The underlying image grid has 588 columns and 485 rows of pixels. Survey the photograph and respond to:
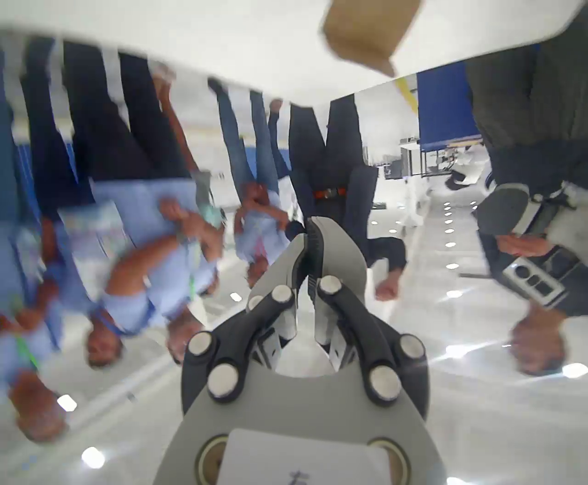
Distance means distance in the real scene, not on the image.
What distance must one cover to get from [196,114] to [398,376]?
289.3cm

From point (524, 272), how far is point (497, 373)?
4.269 m

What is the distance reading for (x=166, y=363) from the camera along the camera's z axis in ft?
8.102

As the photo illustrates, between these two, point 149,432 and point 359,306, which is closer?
point 359,306

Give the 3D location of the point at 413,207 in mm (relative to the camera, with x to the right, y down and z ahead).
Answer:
(3245, -676, 6489)

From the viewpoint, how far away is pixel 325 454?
0.141 ft

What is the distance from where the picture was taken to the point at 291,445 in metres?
0.045

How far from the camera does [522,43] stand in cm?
40.7

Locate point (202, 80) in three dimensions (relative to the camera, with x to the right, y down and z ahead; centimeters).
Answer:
(-81.0, -120.5, 169.2)

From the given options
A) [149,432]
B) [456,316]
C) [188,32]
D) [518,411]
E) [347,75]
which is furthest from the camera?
[456,316]

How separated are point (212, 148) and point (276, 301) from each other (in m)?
3.700

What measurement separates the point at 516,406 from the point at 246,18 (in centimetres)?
448.5

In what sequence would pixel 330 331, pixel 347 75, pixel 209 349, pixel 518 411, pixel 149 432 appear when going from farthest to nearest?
1. pixel 518 411
2. pixel 149 432
3. pixel 347 75
4. pixel 330 331
5. pixel 209 349

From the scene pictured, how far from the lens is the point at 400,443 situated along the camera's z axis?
0.047m

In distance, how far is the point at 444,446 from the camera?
2.637 meters

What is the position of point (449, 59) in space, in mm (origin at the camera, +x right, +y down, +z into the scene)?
(324, -381, 473)

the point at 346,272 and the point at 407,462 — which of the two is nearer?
the point at 407,462

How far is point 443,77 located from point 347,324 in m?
1.287

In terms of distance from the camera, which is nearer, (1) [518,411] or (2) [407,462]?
(2) [407,462]

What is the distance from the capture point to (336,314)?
0.082 meters

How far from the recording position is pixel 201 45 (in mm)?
312

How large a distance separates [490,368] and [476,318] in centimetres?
92.5

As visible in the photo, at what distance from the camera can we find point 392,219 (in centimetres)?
695.9
